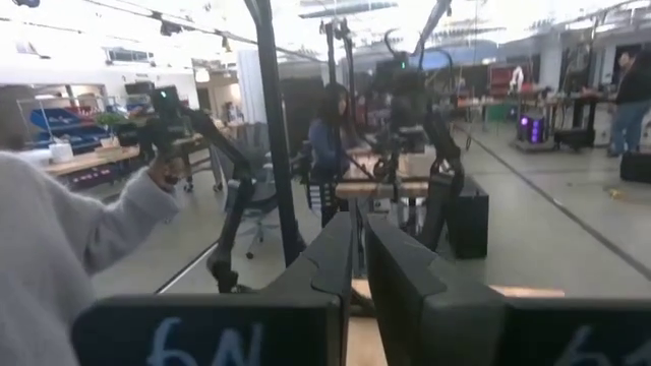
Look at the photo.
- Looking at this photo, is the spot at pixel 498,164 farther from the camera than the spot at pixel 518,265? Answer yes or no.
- yes
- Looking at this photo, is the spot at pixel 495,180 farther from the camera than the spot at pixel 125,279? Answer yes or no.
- yes
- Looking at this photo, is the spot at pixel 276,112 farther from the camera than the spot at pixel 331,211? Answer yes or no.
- no
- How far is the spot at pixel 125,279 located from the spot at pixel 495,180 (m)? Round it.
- 4.5 m
